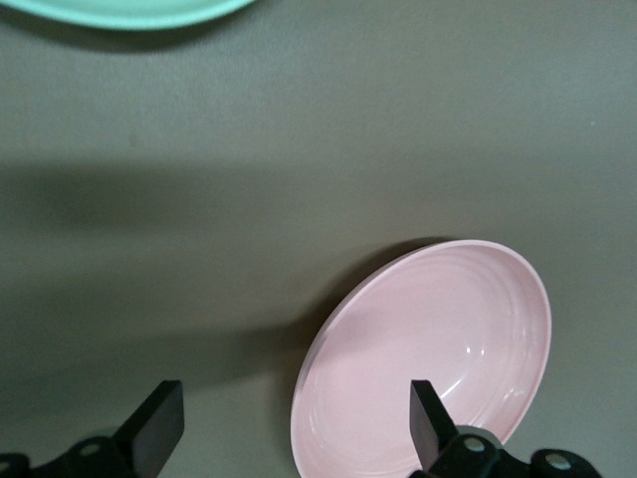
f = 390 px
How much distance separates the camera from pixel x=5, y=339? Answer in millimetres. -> roughly 166 millimetres
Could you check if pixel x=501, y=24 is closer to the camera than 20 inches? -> yes
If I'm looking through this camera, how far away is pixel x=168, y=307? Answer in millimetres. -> roughly 190 millimetres
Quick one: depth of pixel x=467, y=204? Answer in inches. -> roughly 9.7 inches
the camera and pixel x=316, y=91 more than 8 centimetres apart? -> yes
